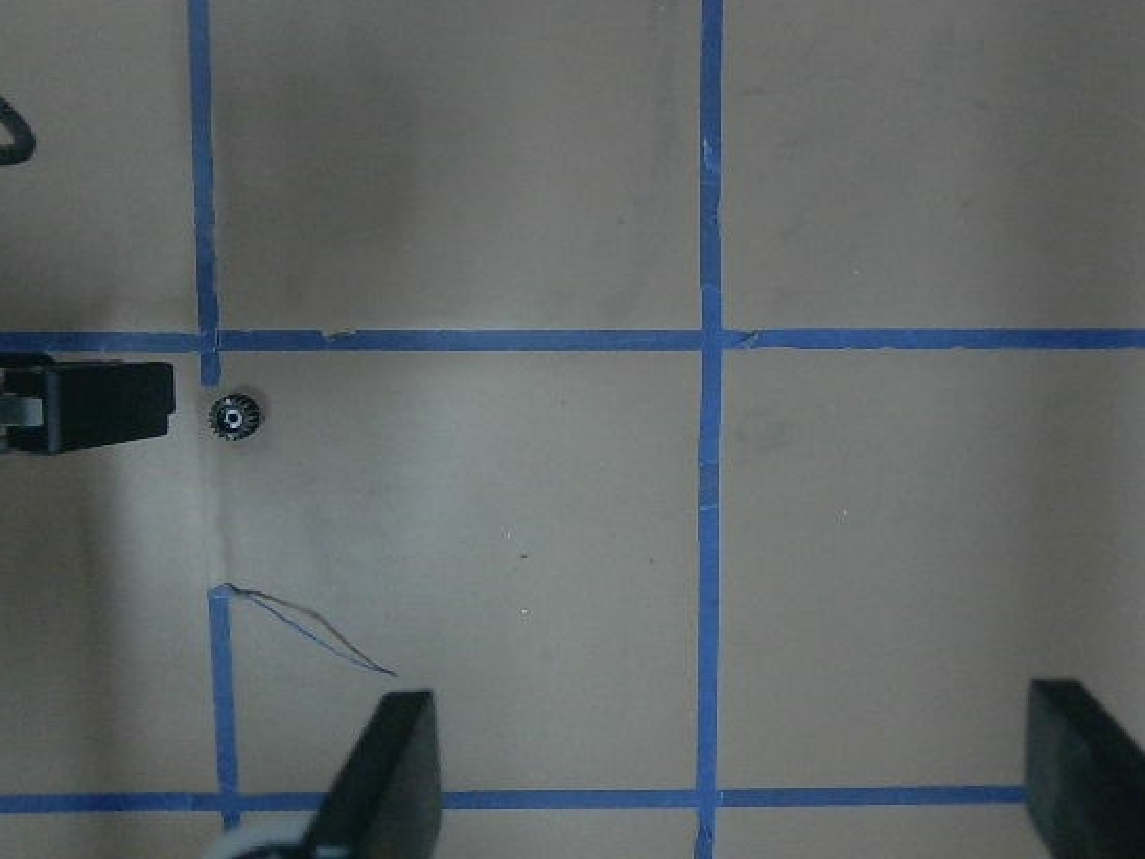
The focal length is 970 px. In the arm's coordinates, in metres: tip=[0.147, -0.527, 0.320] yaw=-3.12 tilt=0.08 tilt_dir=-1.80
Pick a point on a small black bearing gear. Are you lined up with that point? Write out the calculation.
Small black bearing gear: at (235, 419)
Going straight down, the gripper lands at: (668, 449)
Gap right in the image ~ -0.213 m
Gap up in the image ~ 0.020 m
Image right, in the arm's axes = (cos(yaw), sin(yaw)) = (cos(-3.12), sin(-3.12)) = (-1.000, -0.022)
Image up, in the arm's axes = (-sin(yaw), cos(yaw)) = (0.022, -1.000)
Move = gap right * image right + gap up * image up = -0.213 * (-1.000, -0.022) + 0.020 * (0.022, -1.000) = (0.213, -0.015) m
Target = tip + move = (0.147, -0.527) + (0.213, -0.015) = (0.360, -0.542) m
Distance to move = sqrt(0.213**2 + (-0.015)**2) = 0.214 m
Lined up (within 0.02 m)? 0.214 >= 0.02, so no
